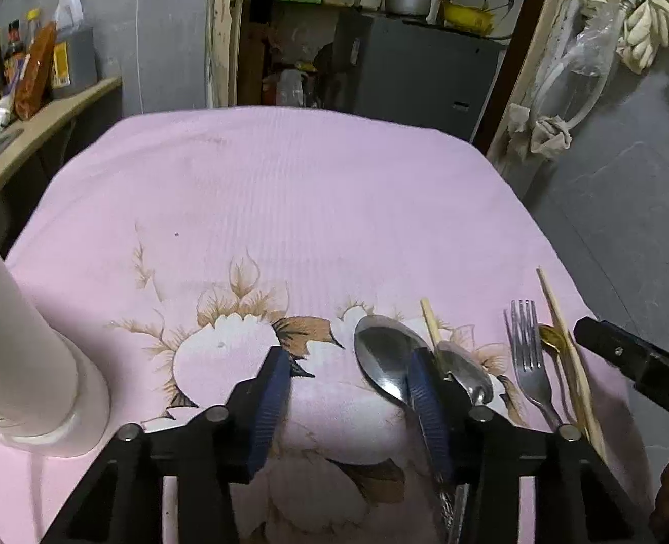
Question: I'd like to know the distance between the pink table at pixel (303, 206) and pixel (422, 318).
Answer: 10.7 cm

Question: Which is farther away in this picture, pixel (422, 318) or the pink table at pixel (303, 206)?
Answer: The pink table at pixel (303, 206)

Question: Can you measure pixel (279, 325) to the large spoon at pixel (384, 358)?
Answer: 5.2 cm

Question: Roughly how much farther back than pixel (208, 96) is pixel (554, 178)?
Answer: 11.1 cm

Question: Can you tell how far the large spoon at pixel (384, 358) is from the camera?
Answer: 14.2 cm

